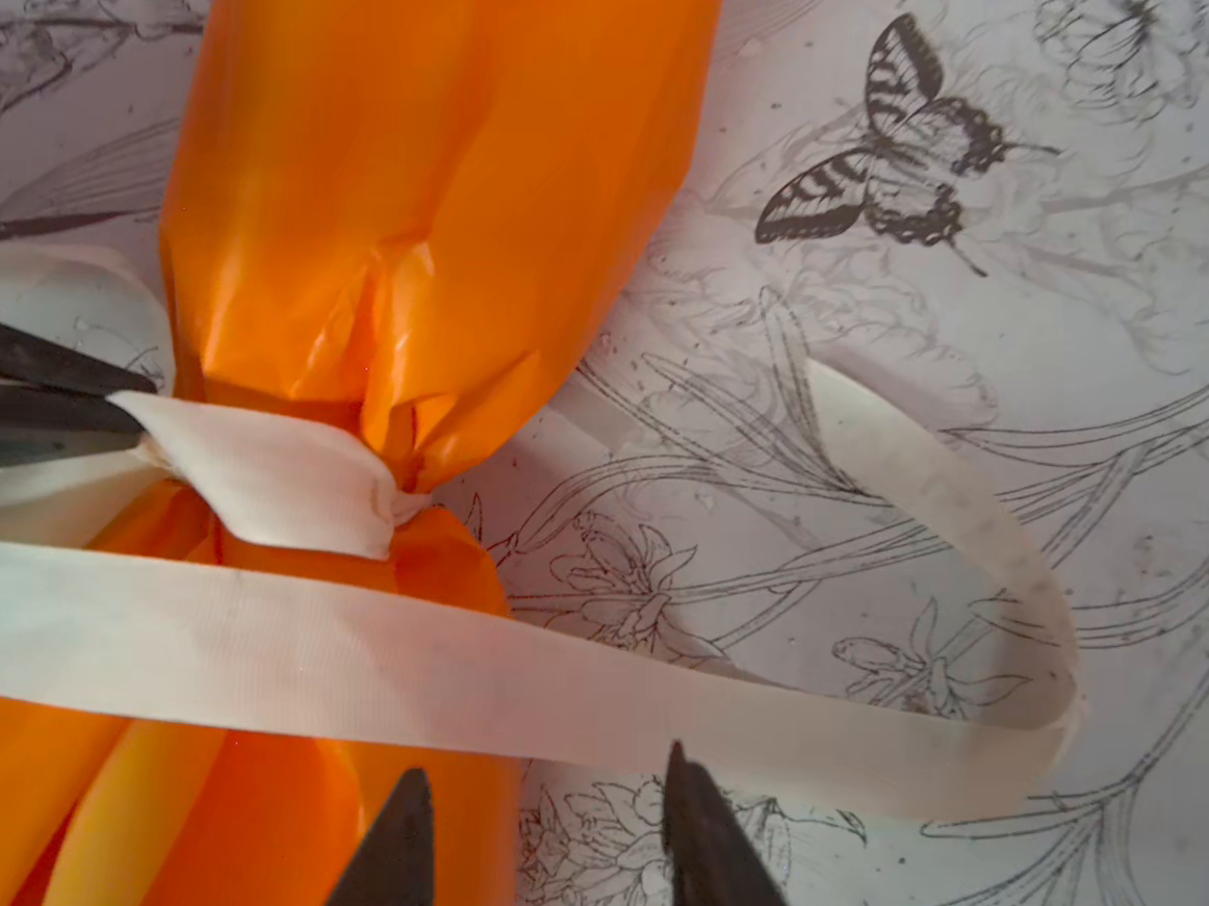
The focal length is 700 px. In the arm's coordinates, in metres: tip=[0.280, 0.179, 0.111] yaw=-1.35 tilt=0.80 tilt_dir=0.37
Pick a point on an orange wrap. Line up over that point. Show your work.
Orange wrap: at (432, 73)
Going straight down, the gripper lands at: (599, 733)
Offset right in the picture ≈ -0.025 m
Offset up in the picture ≈ 0.127 m
Picture right, in the arm's axes = (cos(yaw), sin(yaw)) = (cos(-1.35), sin(-1.35)) = (0.219, -0.976)
Picture up, in the arm's axes = (-sin(yaw), cos(yaw)) = (0.976, 0.219)
Move = offset right × picture right + offset up × picture up = -0.025 × (0.219, -0.976) + 0.127 × (0.976, 0.219) = (0.118, 0.052) m
New position = tip + move = (0.280, 0.179) + (0.118, 0.052) = (0.398, 0.231) m
Distance to move = √(0.118² + 0.052²) = 0.129 m
Lined up to begin with (within 0.02 m)? 0.129 ≥ 0.02, so no
